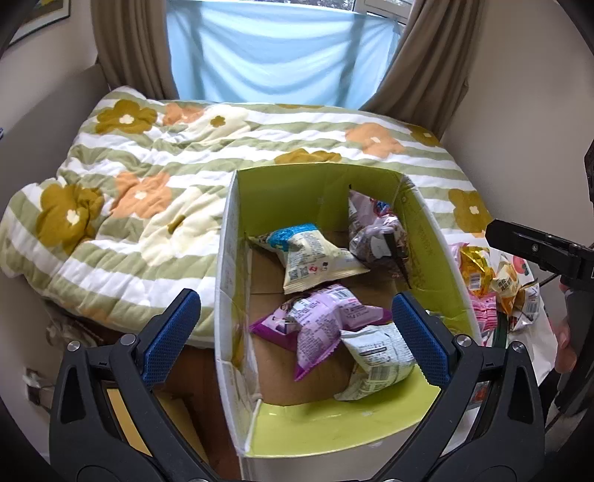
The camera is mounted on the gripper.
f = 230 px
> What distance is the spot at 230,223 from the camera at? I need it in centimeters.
24.3 cm or so.
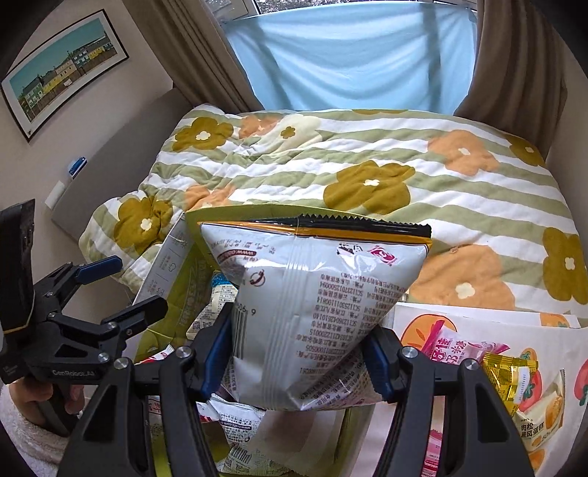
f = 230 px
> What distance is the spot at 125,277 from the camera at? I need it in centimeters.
65.1 cm or so.
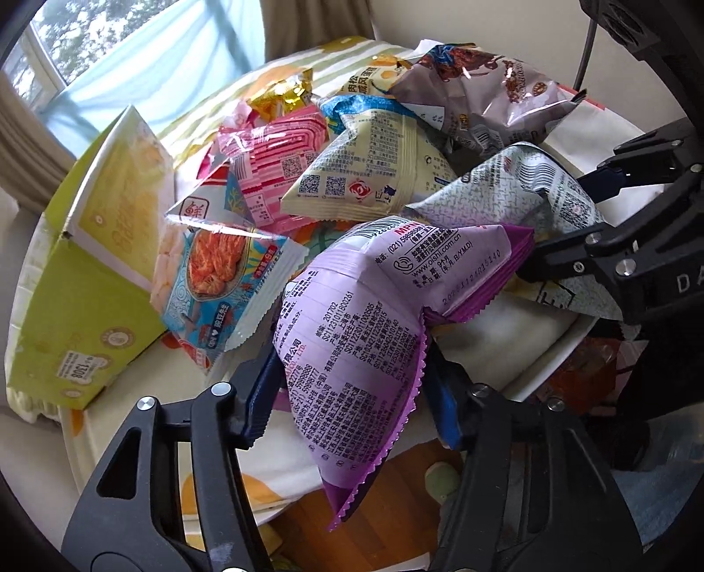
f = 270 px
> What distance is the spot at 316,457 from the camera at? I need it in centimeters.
7.5 cm or so.
